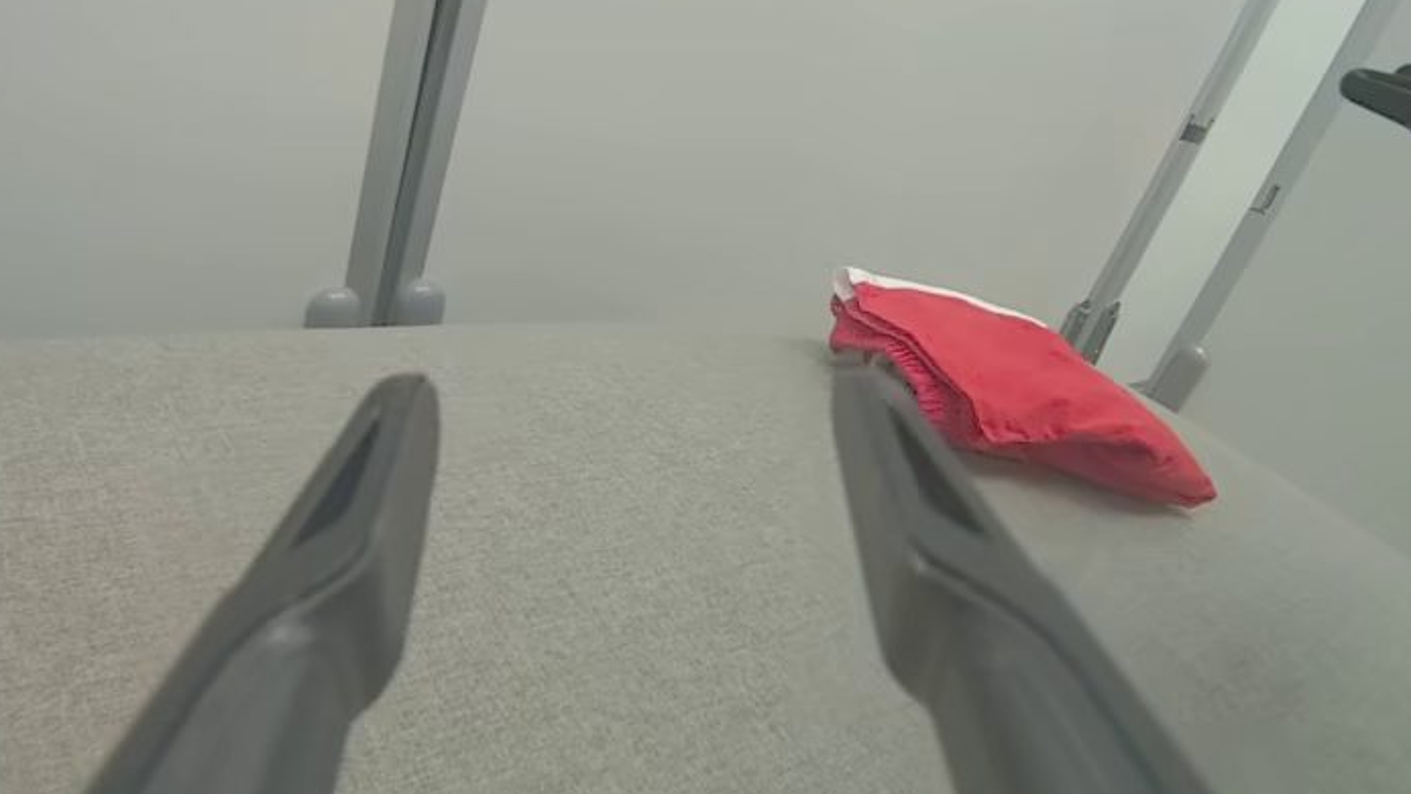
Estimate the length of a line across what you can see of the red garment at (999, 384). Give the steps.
Real span ≈ 17.7 cm
Endpoints: (833, 331), (1182, 443)
Apparent span = √((1182 − 833)² + (443 − 331)²) = 367 px
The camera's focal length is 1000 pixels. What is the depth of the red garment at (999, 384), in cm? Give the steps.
Depth = focal length × real span / apparent span = 1000 × 17.7 / 367 = 48.2 cm
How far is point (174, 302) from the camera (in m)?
0.675
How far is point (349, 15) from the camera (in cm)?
64.3
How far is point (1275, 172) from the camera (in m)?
1.187
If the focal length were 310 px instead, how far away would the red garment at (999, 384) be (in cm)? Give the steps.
Depth = focal length × real span / apparent span = 310 × 17.7 / 367 = 15.0 cm
